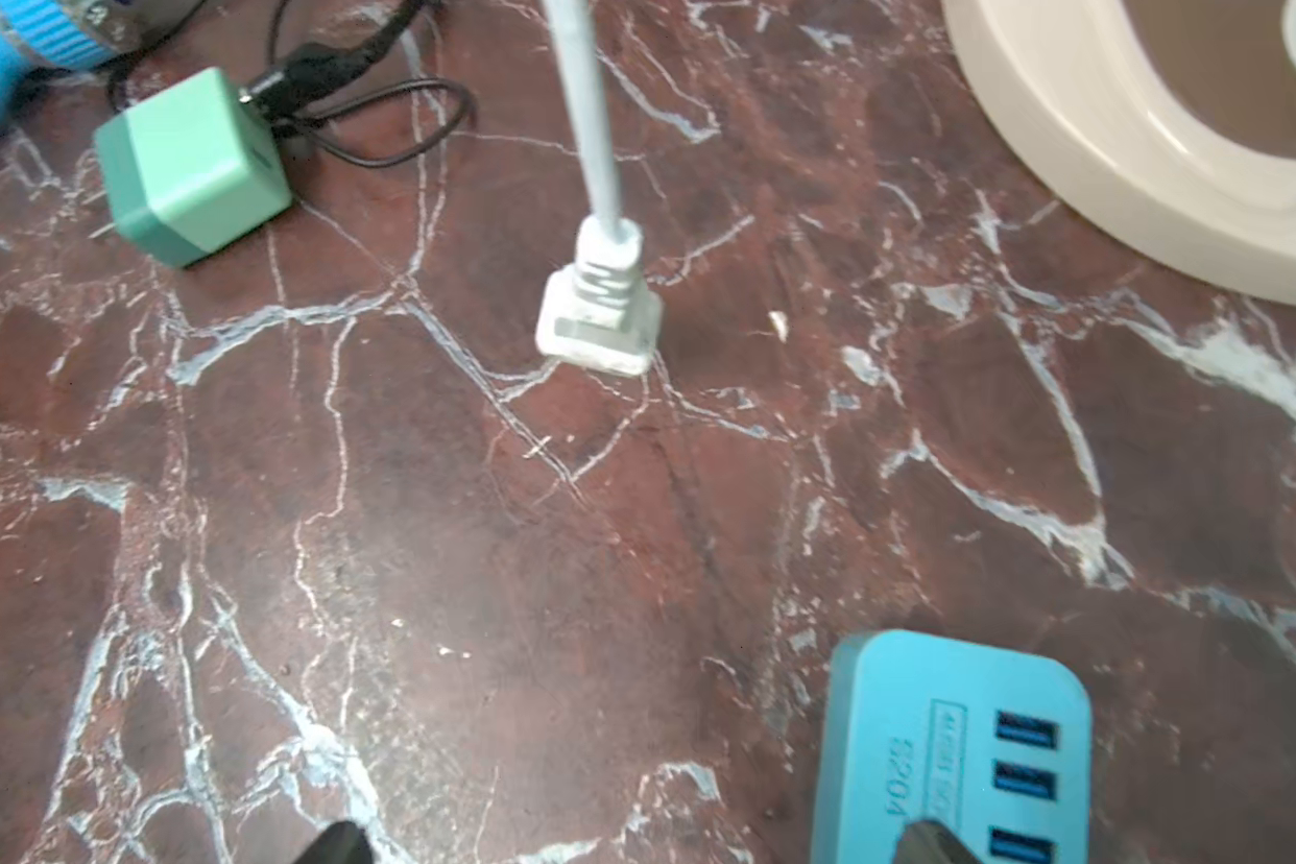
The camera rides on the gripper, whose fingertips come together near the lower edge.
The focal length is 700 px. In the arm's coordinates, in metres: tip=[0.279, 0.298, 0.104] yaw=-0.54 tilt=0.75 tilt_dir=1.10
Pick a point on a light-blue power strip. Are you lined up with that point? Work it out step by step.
Light-blue power strip: pixel (956, 737)
Where the gripper would land if lowered straight down: (654, 768)
Error right in the image ~ 0.066 m
Error up in the image ~ 0.010 m
Image right, in the arm's axes = (cos(yaw), sin(yaw)) = (cos(-0.54), sin(-0.54)) = (0.858, -0.514)
Image up, in the arm's axes = (-sin(yaw), cos(yaw)) = (0.514, 0.858)
Move = error right * image right + error up * image up = 0.066 * (0.858, -0.514) + 0.010 * (0.514, 0.858) = (0.062, -0.025) m
Goal = tip + move = (0.279, 0.298) + (0.062, -0.025) = (0.341, 0.273) m
Distance to move = sqrt(0.062**2 + (-0.025)**2) = 0.067 m
Lined up (within 0.02 m)? 0.067 >= 0.02, so no
